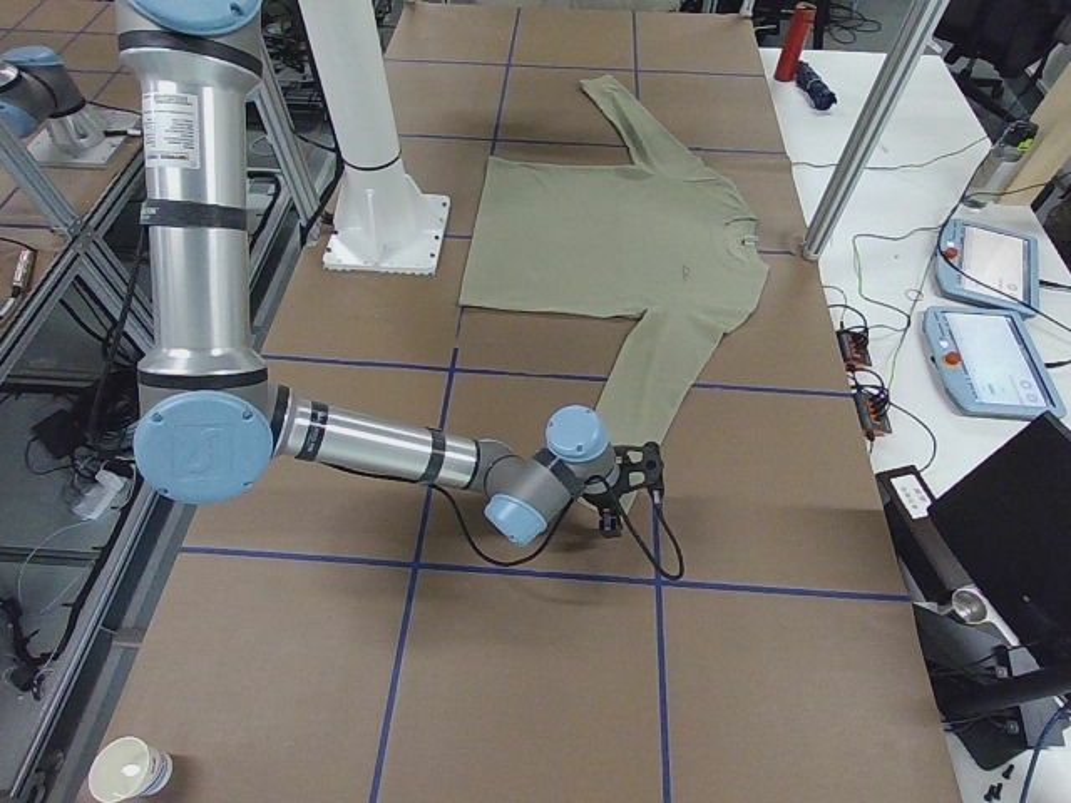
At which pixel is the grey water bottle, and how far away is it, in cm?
(1013, 149), 156.5 cm
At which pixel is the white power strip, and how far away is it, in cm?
(94, 506), 184.5 cm
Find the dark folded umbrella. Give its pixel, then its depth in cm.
(820, 96), 196.8 cm
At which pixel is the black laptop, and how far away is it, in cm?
(1008, 524), 85.9 cm
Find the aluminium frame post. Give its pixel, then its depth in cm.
(916, 30), 101.3 cm
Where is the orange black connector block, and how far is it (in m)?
(855, 350), 1.375 m
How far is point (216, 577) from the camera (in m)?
1.010
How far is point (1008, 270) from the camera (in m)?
1.541
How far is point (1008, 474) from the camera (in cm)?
84.1
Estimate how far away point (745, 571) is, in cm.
102.0
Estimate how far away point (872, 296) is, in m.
1.514
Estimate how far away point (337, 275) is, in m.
1.407
